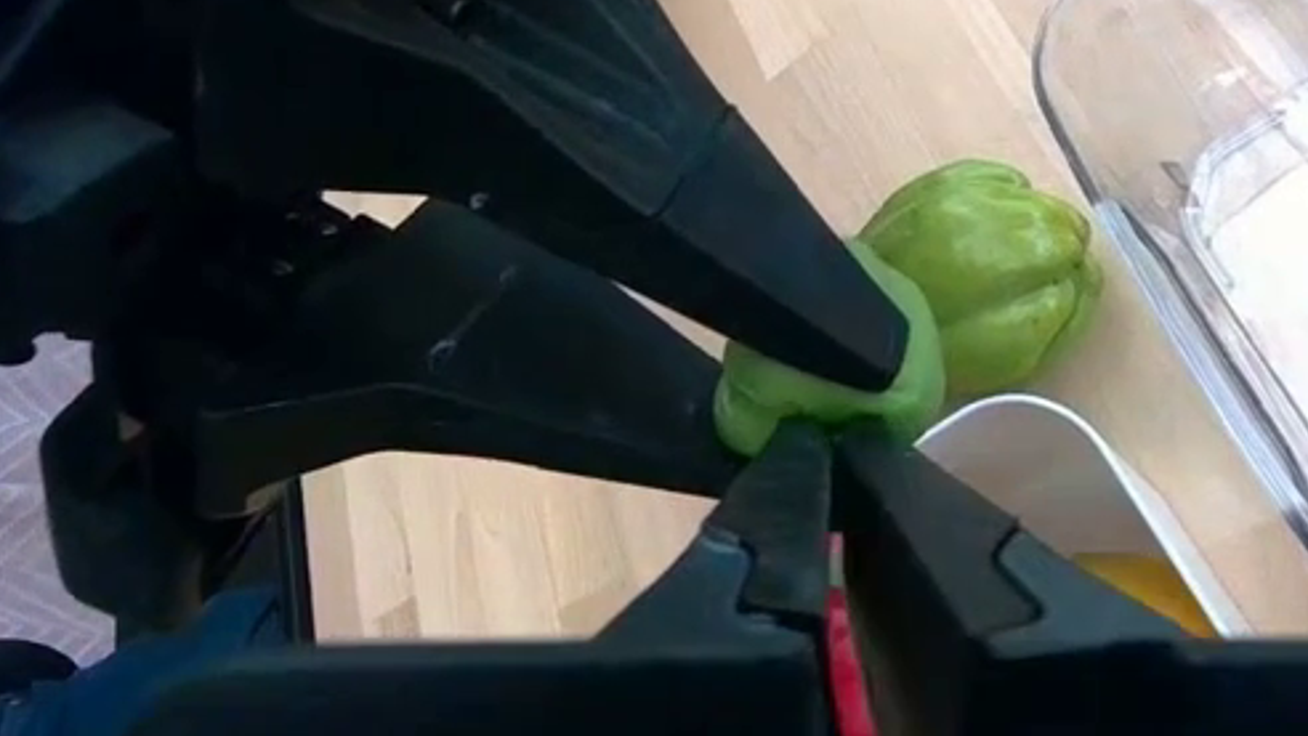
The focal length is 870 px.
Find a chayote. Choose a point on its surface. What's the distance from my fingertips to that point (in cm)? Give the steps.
Where the fingertips would meet: pixel (838, 455), depth ~ 10.9 cm
Chayote: pixel (987, 240), depth ~ 25.2 cm
Ahead = object depth - fingertip depth = 25.2 - 10.9 = 14.3 cm
Right of the fingertips ~ 5.7 cm
Down from the fingertips ~ -3.8 cm
Distance = sqrt(ahead**2 + right**2 + down**2) = sqrt(14.3**2 + 5.7**2 + (-3.8)**2) = 15.9 cm
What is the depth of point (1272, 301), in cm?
25.3
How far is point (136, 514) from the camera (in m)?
0.132
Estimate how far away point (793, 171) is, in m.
0.373
